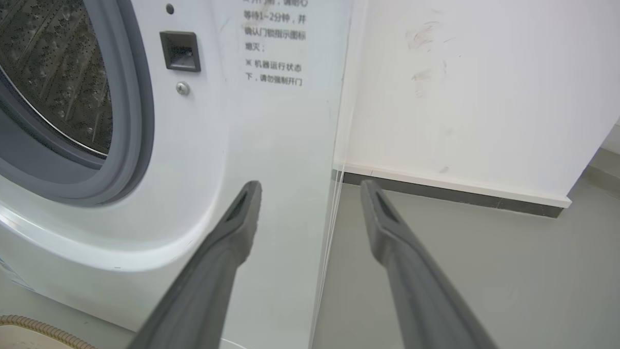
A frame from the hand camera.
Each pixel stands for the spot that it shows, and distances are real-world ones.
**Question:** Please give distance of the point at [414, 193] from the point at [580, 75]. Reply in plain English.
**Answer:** That's roughly 49.2 centimeters.

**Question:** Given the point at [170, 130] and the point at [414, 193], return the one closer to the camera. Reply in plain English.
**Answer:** That's the point at [170, 130].

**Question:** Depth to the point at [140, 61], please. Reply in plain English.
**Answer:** Its depth is about 16.1 centimeters.

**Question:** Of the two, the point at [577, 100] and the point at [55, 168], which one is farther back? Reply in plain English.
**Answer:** The point at [577, 100] is further away.

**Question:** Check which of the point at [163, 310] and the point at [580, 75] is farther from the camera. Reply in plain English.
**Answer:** The point at [580, 75], it's more distant.

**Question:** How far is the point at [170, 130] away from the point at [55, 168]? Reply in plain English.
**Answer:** 22.8 centimeters

